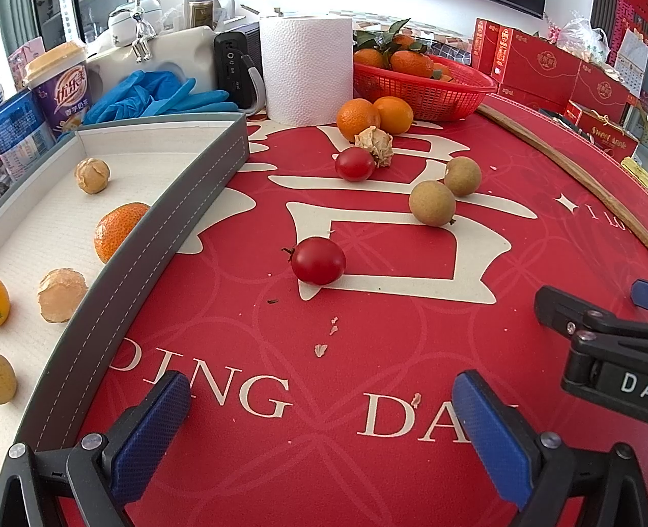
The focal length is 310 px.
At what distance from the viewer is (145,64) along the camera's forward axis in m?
0.236

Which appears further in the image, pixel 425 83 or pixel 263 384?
pixel 425 83

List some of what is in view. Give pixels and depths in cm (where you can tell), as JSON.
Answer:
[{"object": "grey tray", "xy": [160, 238], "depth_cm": 13.6}, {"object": "cup", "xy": [63, 87]}, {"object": "husked physalis", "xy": [373, 142], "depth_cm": 19.3}, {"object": "paper towel roll", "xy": [306, 70], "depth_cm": 21.8}]

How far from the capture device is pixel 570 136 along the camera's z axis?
0.323 metres

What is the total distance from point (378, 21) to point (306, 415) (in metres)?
1.732

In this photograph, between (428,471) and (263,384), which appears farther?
(263,384)

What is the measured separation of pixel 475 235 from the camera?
0.167 meters

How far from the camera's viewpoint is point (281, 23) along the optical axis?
0.188 metres

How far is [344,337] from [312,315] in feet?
0.055

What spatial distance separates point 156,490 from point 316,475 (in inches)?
2.37

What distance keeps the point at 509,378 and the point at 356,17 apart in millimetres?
1747

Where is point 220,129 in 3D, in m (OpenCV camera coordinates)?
(-0.074, -0.098, 0.204)

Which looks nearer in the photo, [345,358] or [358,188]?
[345,358]

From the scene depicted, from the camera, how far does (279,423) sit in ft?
0.329

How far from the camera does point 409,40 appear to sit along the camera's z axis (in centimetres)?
25.1

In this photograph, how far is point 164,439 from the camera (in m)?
0.079

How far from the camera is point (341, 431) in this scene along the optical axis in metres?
0.099

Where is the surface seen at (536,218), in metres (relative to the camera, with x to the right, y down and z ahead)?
(0.149, -0.034, 0.182)
